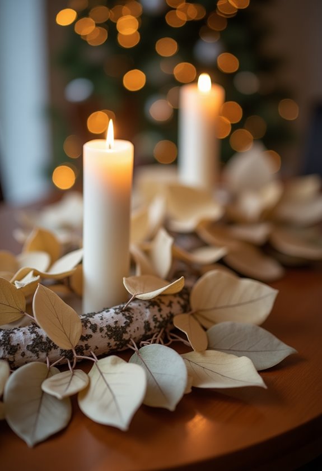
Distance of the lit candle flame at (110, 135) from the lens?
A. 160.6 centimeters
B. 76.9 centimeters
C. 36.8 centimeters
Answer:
B
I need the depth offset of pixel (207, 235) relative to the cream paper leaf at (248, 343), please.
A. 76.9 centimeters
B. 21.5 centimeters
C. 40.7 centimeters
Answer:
B
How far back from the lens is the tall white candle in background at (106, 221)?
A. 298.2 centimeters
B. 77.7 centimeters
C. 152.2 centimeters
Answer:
B
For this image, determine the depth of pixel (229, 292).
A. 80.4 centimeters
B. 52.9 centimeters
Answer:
A
